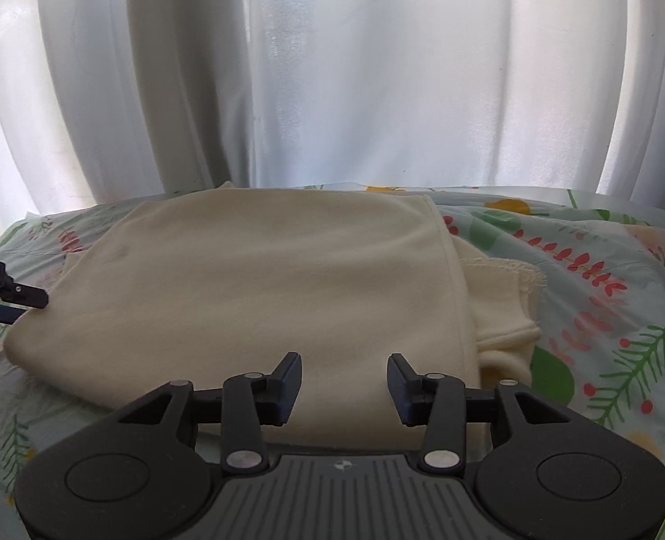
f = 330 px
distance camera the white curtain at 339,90 Roughly 0.379 meters.
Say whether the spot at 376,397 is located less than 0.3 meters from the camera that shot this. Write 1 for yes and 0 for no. 1
